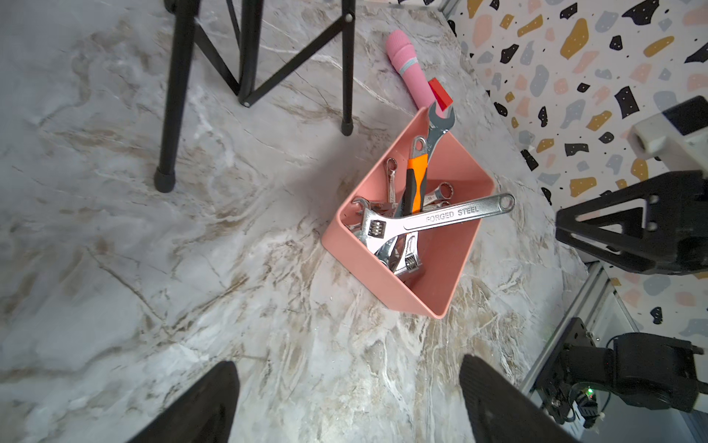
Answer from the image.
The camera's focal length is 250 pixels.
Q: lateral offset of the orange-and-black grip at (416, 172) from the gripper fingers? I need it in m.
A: Right by 0.085 m.
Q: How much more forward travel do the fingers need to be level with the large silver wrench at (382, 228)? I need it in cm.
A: 21.0 cm.
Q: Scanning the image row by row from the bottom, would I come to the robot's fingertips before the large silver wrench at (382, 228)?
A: Yes.
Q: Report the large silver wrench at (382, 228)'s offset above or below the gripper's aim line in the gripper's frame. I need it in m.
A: Down by 0.047 m.
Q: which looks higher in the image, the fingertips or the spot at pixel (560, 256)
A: The spot at pixel (560, 256).
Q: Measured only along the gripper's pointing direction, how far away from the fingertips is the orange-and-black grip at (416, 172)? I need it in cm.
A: 25.0 cm.
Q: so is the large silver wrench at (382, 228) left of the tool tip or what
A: No.
